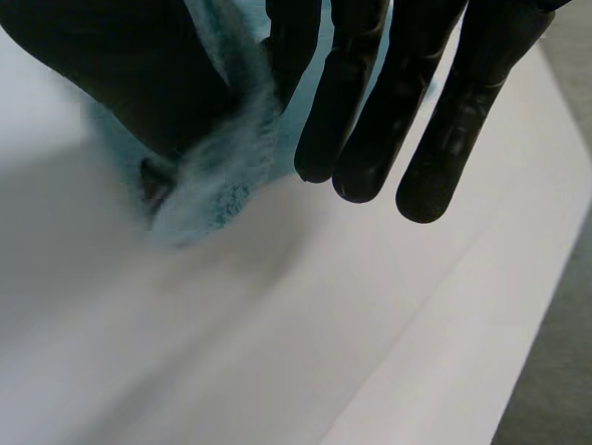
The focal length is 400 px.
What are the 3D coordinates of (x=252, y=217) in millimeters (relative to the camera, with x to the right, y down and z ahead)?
(-25, -3, 227)

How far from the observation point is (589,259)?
2.269 ft

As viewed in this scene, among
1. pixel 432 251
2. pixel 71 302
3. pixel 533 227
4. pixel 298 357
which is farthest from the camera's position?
pixel 533 227

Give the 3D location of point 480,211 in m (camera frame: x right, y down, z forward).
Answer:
(0.175, -0.011, 0.372)

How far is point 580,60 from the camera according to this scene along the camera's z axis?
1.833 ft

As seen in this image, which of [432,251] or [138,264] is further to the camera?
[432,251]

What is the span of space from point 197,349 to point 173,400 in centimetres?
2.4

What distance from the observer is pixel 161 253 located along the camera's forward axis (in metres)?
0.192

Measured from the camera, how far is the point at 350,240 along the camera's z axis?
26.7 centimetres

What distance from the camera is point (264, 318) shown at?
0.219m

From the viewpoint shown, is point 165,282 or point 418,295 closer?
point 165,282

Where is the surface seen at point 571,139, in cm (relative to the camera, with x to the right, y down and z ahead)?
(40.8, -12.3, 57.1)

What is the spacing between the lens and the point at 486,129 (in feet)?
1.353

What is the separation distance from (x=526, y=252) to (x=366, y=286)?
9.50 inches

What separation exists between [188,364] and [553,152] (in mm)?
535

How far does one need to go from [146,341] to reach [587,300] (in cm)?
83.0

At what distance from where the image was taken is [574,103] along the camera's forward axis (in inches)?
23.21

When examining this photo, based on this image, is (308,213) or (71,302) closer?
(71,302)

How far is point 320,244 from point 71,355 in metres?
0.144

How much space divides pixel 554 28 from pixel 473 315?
48.5 centimetres

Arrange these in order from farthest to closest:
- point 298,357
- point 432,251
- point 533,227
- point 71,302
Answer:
point 533,227, point 432,251, point 298,357, point 71,302

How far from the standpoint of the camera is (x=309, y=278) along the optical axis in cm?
24.1

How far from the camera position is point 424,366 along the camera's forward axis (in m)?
0.287
